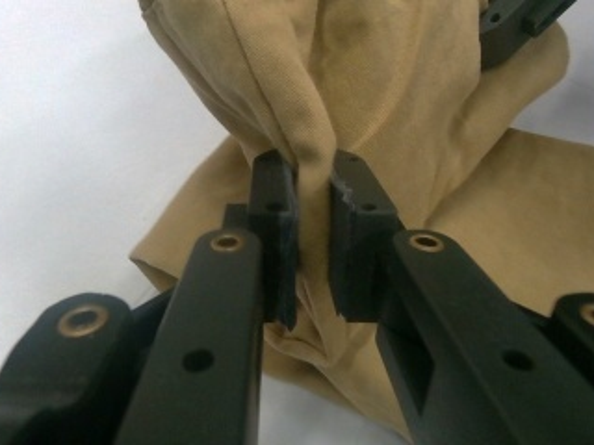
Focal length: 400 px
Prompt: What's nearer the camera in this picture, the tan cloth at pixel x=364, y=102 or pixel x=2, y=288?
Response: Should be the tan cloth at pixel x=364, y=102.

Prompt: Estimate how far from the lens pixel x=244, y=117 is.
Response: The depth is 10.0 cm.

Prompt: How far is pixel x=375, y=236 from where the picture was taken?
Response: About 7.8 cm from the camera.

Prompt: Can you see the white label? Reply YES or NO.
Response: NO

